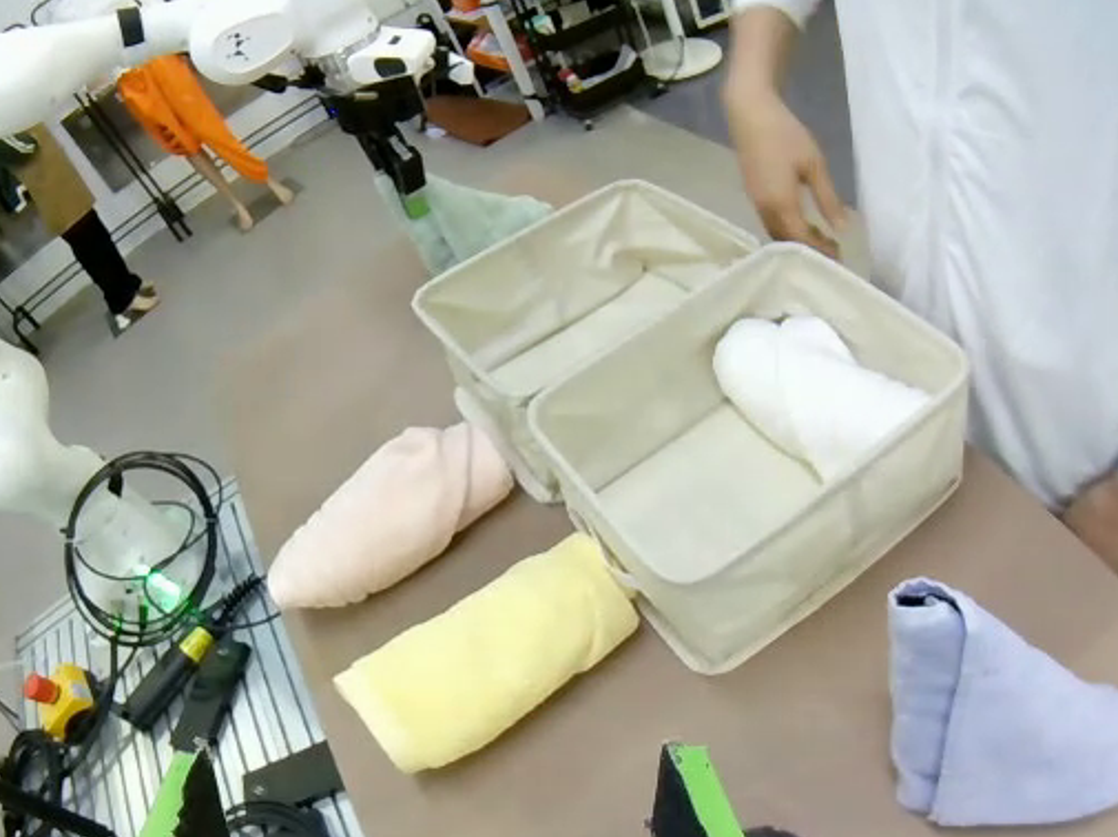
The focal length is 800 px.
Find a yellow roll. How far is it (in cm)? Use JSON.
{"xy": [468, 672], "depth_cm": 57.5}
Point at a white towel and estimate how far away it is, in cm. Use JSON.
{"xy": [791, 377], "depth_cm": 58.8}
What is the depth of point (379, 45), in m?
0.677
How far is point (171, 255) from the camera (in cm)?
393.0
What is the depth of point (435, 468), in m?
0.701
